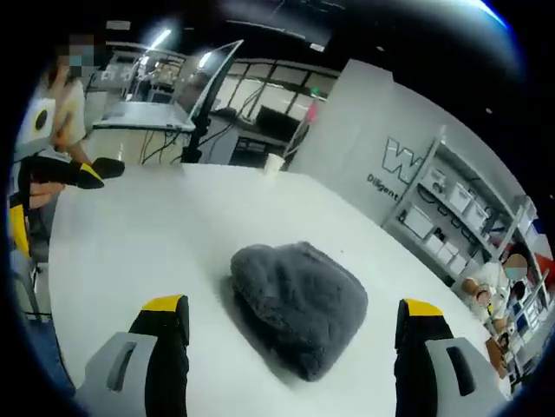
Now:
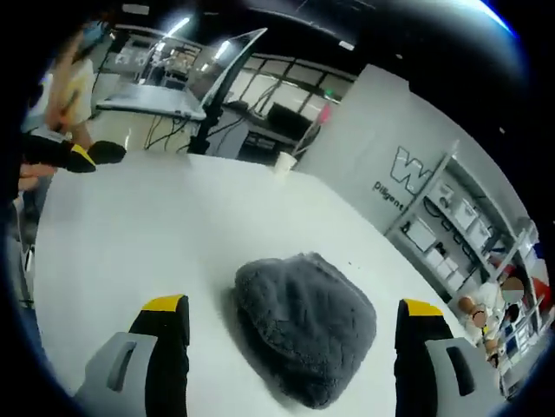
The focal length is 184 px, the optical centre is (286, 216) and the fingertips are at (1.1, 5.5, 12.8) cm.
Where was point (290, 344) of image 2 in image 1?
[279, 317]
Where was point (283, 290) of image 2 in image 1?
[273, 273]
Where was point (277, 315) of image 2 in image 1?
[268, 293]
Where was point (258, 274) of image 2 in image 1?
[249, 259]
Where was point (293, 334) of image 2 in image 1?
[282, 308]
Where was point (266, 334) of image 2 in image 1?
[258, 309]
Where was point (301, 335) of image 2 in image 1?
[289, 309]
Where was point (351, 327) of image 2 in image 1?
[337, 301]
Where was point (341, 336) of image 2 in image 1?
[326, 309]
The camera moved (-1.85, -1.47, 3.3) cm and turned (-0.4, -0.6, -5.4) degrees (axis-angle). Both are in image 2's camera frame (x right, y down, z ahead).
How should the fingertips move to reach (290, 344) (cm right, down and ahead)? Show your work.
In image 1: (279, 317)
Lens distortion: too large to triangulate
Depth by eye: about 13.8 cm
Right of the camera: about 0.3 cm
Down from the camera: about 11.7 cm
Offset = (right, down, depth) - fingertips = (0.3, 11.7, 13.8) - (1.1, 5.5, 12.8) = (-0.8, 6.2, 1.0) cm
Between the fingers? no
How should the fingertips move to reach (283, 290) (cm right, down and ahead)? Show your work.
In image 1: (273, 273)
Lens distortion: too large to triangulate
Depth by eye: about 19.4 cm
Right of the camera: about -0.4 cm
Down from the camera: about 8.3 cm
Offset = (right, down, depth) - fingertips = (-0.4, 8.3, 19.4) - (1.1, 5.5, 12.8) = (-1.5, 2.8, 6.6) cm
Between the fingers? no
